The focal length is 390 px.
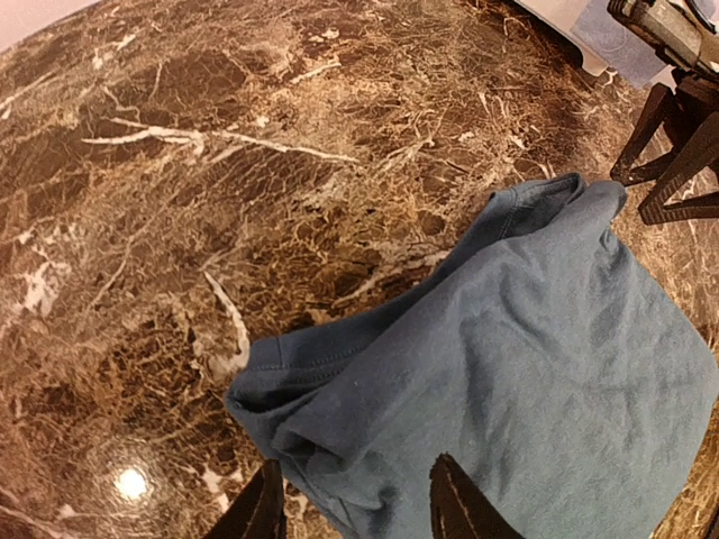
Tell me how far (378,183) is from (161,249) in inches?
4.88

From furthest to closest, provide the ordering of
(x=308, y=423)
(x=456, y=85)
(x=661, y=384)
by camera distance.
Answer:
(x=456, y=85), (x=661, y=384), (x=308, y=423)

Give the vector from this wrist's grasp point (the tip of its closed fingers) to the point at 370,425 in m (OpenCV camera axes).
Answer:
(0.005, -0.001, 0.034)

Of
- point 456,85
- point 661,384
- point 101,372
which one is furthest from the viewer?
point 456,85

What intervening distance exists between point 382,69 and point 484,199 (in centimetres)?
12.1

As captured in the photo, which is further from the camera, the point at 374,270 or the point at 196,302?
the point at 374,270

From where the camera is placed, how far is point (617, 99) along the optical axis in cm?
33.7

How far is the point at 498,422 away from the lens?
0.485ft

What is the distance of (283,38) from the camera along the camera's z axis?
0.247 meters

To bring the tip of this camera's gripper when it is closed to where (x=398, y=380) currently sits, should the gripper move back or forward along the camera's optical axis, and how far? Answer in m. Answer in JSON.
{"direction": "forward", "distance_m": 0.041}

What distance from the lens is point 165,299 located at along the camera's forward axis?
170 mm

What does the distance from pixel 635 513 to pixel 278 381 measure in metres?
0.193

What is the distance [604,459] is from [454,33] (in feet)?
1.135

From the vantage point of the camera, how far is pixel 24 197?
0.167 meters

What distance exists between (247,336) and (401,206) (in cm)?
11.0

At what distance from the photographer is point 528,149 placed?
259mm

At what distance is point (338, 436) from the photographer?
12.5 centimetres

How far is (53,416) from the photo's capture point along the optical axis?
13.7cm

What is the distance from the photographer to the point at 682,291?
256 millimetres

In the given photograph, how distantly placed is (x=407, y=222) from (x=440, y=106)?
0.345 feet

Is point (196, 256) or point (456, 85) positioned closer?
point (196, 256)

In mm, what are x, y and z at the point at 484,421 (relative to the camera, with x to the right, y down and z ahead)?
(57, 64, 149)

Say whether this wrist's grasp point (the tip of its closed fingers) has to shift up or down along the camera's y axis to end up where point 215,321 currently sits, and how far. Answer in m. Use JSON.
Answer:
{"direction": "up", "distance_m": 0.030}

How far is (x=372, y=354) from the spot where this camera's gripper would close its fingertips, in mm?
54

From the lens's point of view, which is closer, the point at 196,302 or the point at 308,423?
the point at 308,423

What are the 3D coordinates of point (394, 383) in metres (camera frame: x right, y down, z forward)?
(0.016, 0.040, 0.133)

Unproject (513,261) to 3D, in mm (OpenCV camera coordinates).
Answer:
(71, -4, 156)
